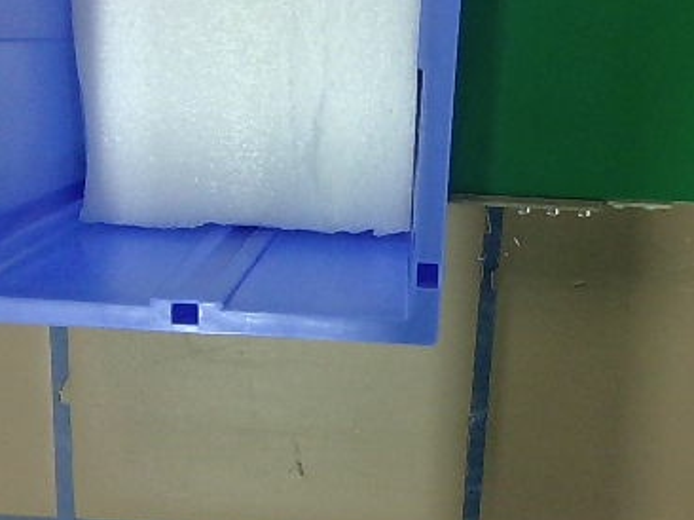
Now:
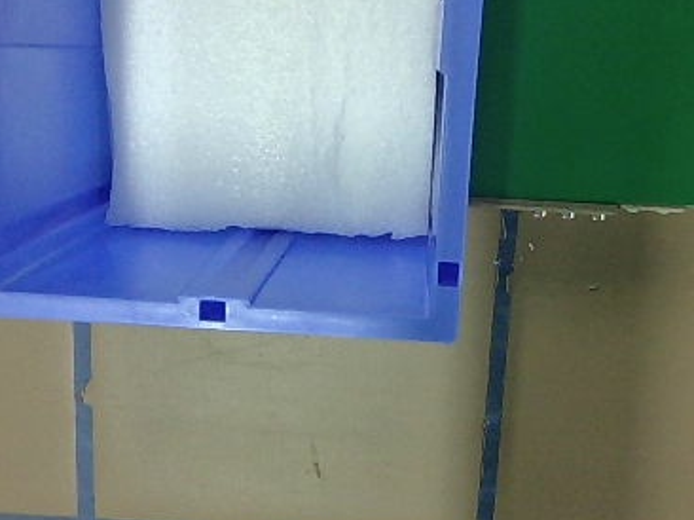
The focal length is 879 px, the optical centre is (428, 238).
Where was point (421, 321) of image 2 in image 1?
[400, 323]
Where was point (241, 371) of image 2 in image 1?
[222, 369]
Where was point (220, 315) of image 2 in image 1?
[193, 319]
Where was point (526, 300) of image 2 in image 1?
[511, 297]
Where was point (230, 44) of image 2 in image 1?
[205, 36]
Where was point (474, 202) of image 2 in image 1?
[456, 199]
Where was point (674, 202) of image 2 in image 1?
[661, 198]
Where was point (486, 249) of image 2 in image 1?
[470, 246]
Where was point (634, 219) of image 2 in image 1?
[620, 215]
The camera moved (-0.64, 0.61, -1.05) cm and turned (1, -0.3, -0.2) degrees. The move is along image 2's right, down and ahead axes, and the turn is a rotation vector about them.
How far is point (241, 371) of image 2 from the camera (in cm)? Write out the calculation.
Match in image 1: (222, 369)
Lens distortion: small
With the camera's turn undone = (222, 369) rotated by (-1, 0.3, 0.2) degrees = (226, 384)
Parallax in x = 226 − 241 = -15 px
Pixels from centre = 226 − 428 = -202 px
Depth = (focal length × move right − pixels from centre × move ahead) / parallax = (879 × (-0.64) − (-202) × (-1.05)) / (-15) = (-562.56 − 212.1) / (-15) = -774.66 / (-15) = 51.6 cm
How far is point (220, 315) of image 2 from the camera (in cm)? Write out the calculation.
Match in image 1: (193, 319)
Lens distortion: small
With the camera's turn undone = (193, 319) rotated by (-1, 0.3, 0.2) degrees = (197, 334)
Parallax in x = 197 − 220 = -23 px
Pixels from centre = 197 − 428 = -231 px
Depth = (focal length × move right − pixels from centre × move ahead) / parallax = (879 × (-0.64) − (-231) × (-1.05)) / (-23) = (-562.56 − 242.55) / (-23) = -805.11 / (-23) = 35.0 cm
